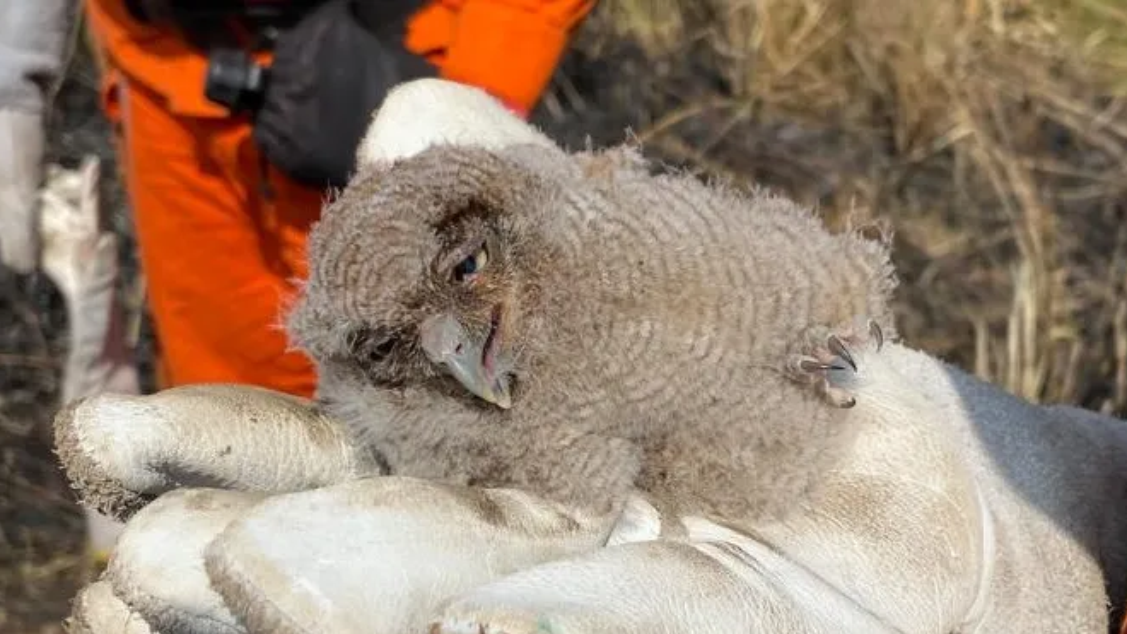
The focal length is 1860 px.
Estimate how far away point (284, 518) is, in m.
0.327
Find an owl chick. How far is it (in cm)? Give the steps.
Position in the image: (589, 328)
Opposite edges: (303, 293), (856, 364)
Apparent span = √((856 - 303)² + (364 - 293)²) = 558 px
Actual span ≈ 11.5 cm
Distance from the camera = focal length × actual span / apparent span = 1860 × 11.5 / 558 = 38.3 cm
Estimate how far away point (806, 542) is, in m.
0.383
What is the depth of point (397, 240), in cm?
36.7
